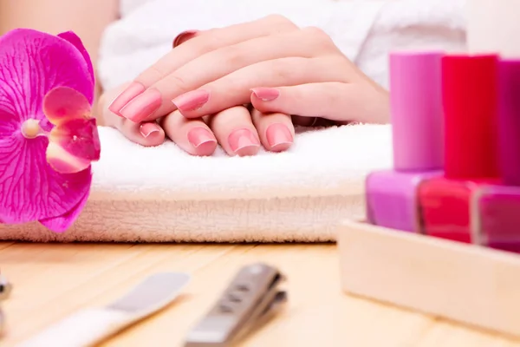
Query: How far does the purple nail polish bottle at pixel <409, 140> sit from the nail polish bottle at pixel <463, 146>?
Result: Around 2.5 cm, point to point.
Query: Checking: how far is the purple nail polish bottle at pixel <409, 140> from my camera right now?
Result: Around 42.6 cm.
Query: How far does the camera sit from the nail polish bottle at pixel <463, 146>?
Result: Somewhere near 40.7 cm.
